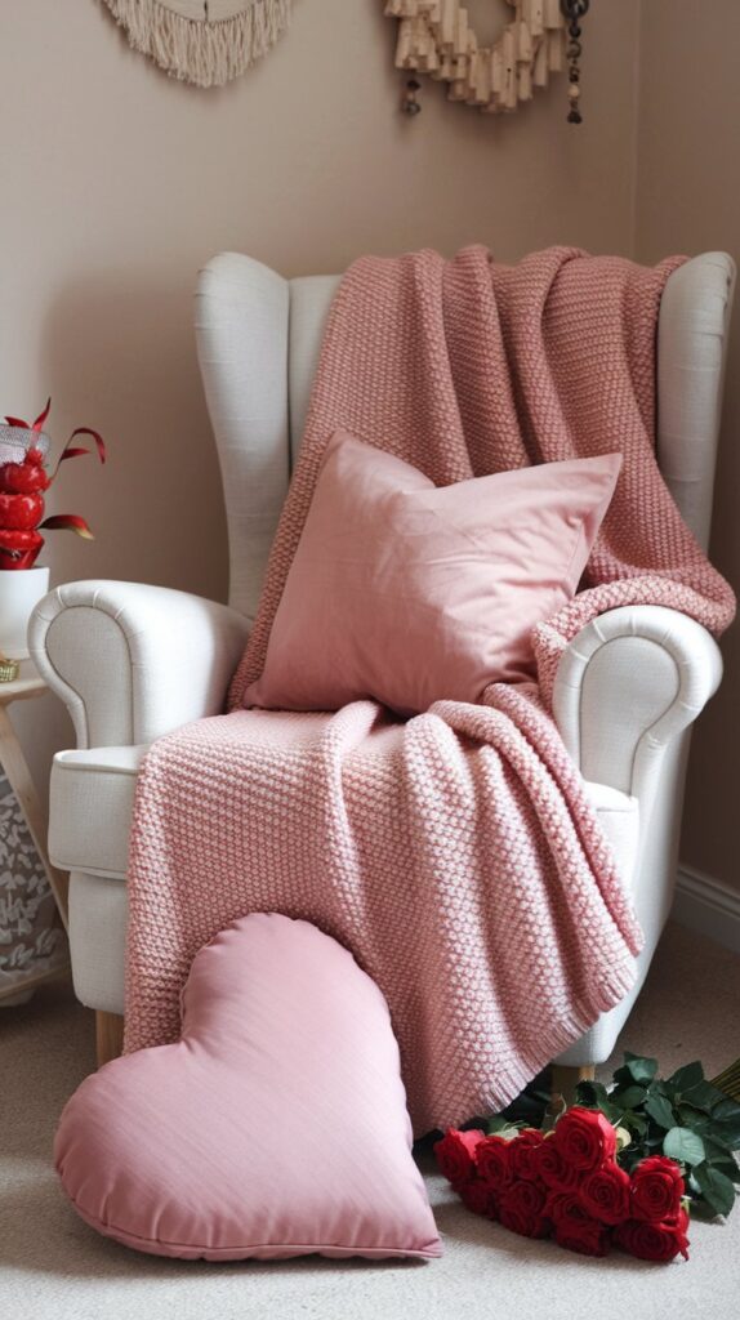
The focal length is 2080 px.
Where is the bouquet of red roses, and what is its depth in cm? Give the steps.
Position in the image: (571, 1186)
Opposite edges: (435, 1149), (687, 1220)
Apparent size = √((687 − 435)² + (1220 − 1149)²) = 262 px
Actual size ≈ 28.5 cm
Distance = focal length × actual size / apparent size = 2080 × 28.5 / 262 = 226.3 cm
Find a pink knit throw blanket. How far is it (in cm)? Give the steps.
Position in the image: (444, 781)
Opposite edges: (298, 1086), (535, 254)
Apparent size = √((535 − 298)² + (1086 − 254)²) = 865 px
Actual size ≈ 102.7 cm
Distance = focal length × actual size / apparent size = 2080 × 102.7 / 865 = 247.0 cm
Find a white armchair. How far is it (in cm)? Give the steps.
Position in the image: (201, 643)
Opposite edges: (68, 703), (708, 525)
Apparent size = √((708 − 68)² + (703 − 525)²) = 664 px
Actual size ≈ 83.9 cm
Distance = focal length × actual size / apparent size = 2080 × 83.9 / 664 = 262.8 cm
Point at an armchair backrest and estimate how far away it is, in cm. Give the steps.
Position in the image: (286, 355)
Opposite edges: (208, 398), (722, 375)
Apparent size = √((722 − 208)² + (398 − 375)²) = 515 px
Actual size ≈ 74.6 cm
Distance = focal length × actual size / apparent size = 2080 × 74.6 / 515 = 301.3 cm
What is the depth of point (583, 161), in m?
3.49
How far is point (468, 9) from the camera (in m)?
3.32
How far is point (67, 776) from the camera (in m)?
2.53
